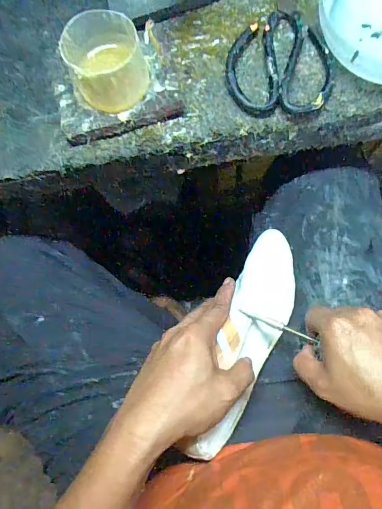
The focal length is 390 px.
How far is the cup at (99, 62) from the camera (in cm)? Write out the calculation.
Edge pixels: (88, 10), (124, 112)
True size ~ 9.9 cm
Apparent size = sqrt((124 - 88)**2 + (112 - 10)**2) = 108 px
Depth = focal length * true size / apparent size = 390 * 9.9 / 108 = 35.8 cm
